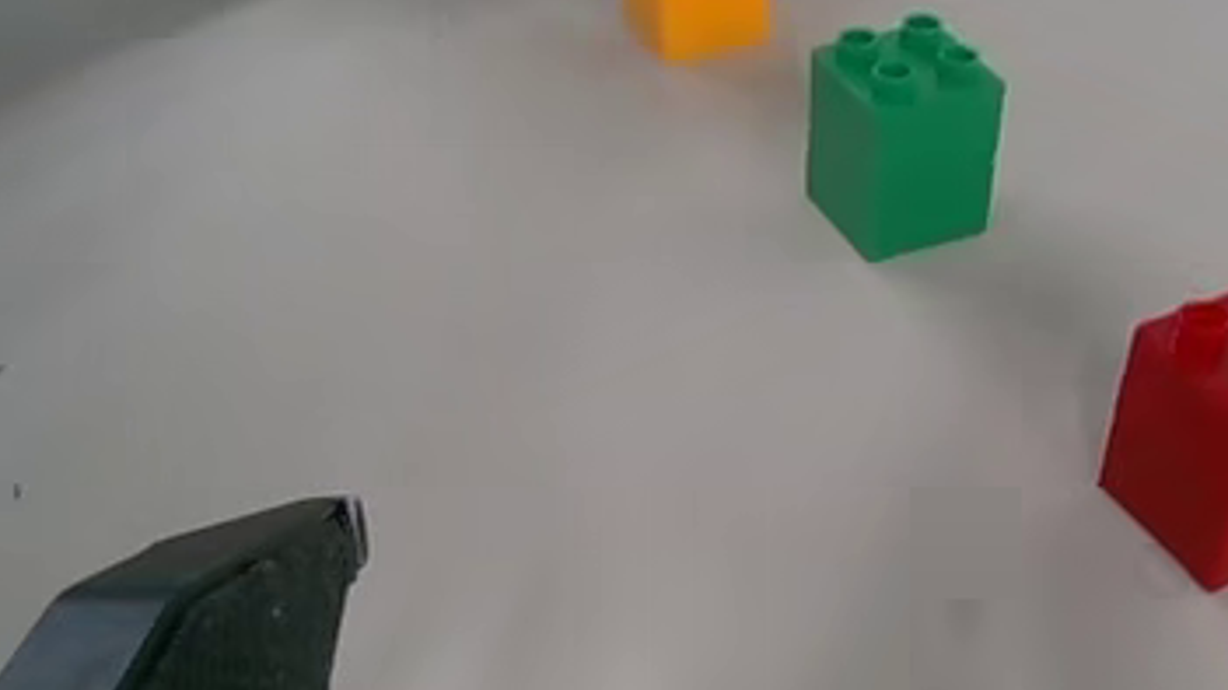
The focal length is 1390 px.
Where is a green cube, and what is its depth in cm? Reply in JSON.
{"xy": [904, 148], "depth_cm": 29.2}
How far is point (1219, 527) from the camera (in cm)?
22.8
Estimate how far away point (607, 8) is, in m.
0.396
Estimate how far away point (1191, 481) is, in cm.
23.2
